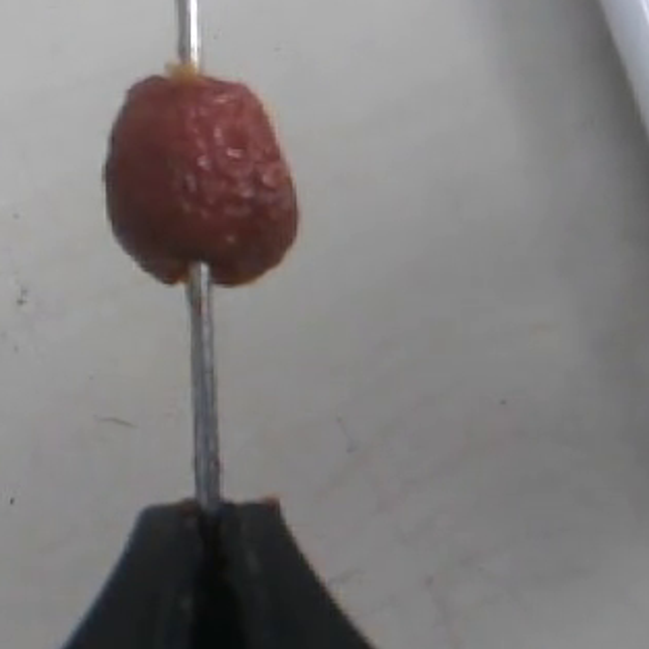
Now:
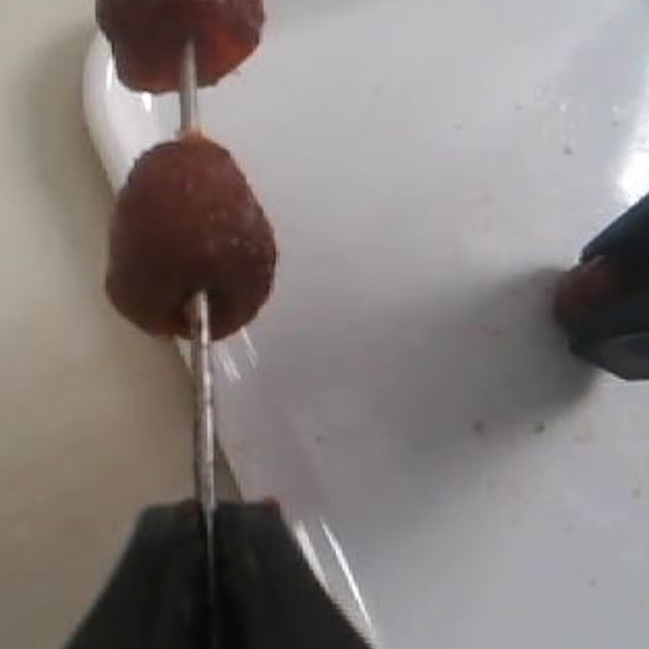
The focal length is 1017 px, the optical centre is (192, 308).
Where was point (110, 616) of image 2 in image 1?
on the gripper
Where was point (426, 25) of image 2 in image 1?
out of view
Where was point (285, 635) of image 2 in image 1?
on the gripper
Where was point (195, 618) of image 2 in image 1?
on the gripper
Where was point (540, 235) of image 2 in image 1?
out of view
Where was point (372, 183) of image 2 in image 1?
out of view
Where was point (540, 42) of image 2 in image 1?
out of view
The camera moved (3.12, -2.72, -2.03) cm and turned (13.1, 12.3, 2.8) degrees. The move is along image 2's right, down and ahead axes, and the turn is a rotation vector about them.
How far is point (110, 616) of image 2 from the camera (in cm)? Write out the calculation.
Match in image 1: it moves with the camera, so can't triangulate
Estimated depth ≈ 9.0 cm
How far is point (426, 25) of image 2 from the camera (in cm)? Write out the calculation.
Match in image 1: out of view, so can't triangulate
Estimated depth ≈ 28.1 cm
